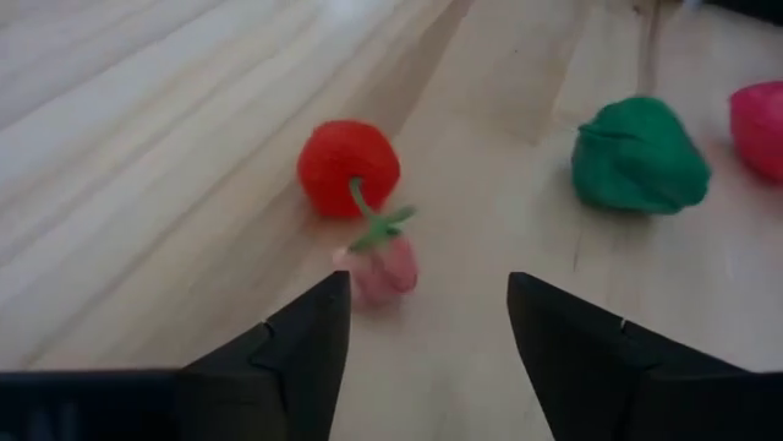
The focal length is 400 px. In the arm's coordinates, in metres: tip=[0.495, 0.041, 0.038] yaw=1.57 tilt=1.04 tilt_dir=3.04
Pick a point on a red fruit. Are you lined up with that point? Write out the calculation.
Red fruit: at (346, 152)
Spot straight below the gripper: (406, 345)
Gap right in the picture ≈ -0.026 m
Gap up in the picture ≈ 0.057 m
Picture right, in the arm's axes = (cos(yaw), sin(yaw)) = (cos(1.57), sin(1.57)) = (0.001, 1.000)
Picture up, in the arm's axes = (-sin(yaw), cos(yaw)) = (-1.000, 0.001)
Move = gap right × picture right + gap up × picture up = -0.026 × (0.001, 1.000) + 0.057 × (-1.000, 0.001) = (-0.057, -0.026) m
Target = tip + move = (0.495, 0.041) + (-0.057, -0.026) = (0.438, 0.015) m
Distance to move = √((-0.057)² + (-0.026)²) = 0.063 m
Lined up (within 0.02 m)? 0.063 ≥ 0.02, so no
